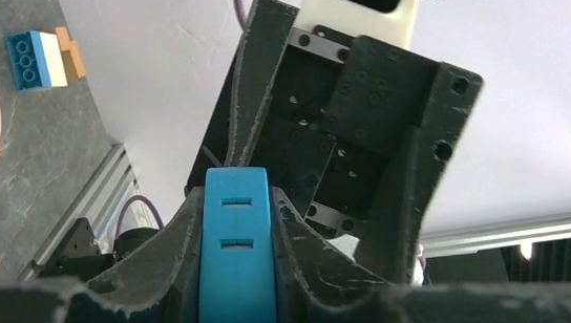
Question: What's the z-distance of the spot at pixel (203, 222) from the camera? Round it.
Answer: 11 centimeters

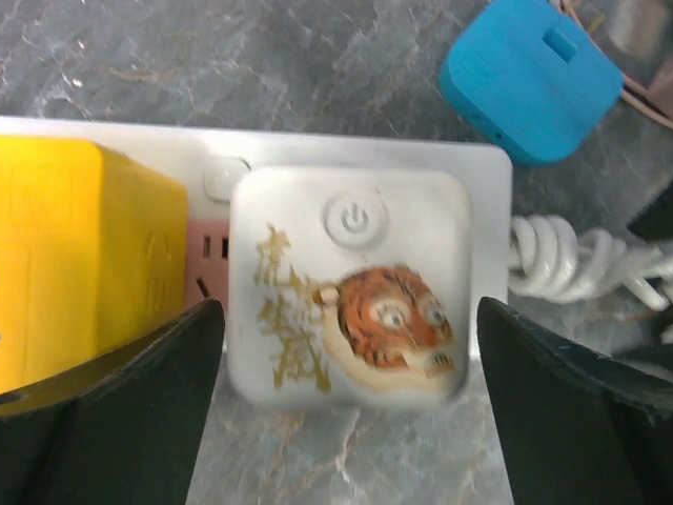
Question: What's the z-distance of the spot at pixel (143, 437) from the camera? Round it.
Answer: 10 centimeters

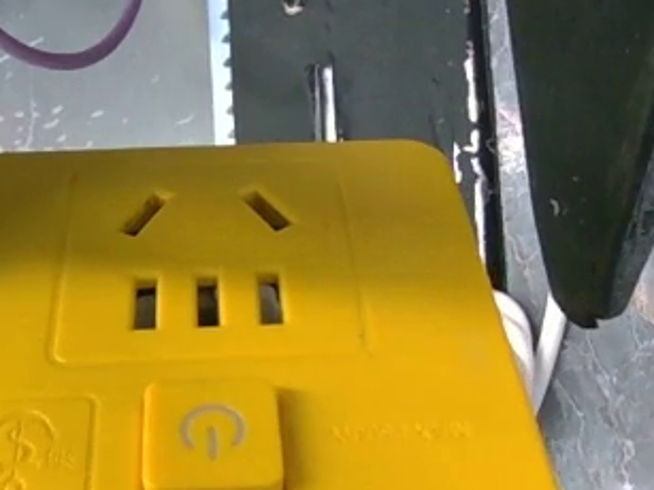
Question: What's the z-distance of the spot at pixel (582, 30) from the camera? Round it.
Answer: 11 centimeters

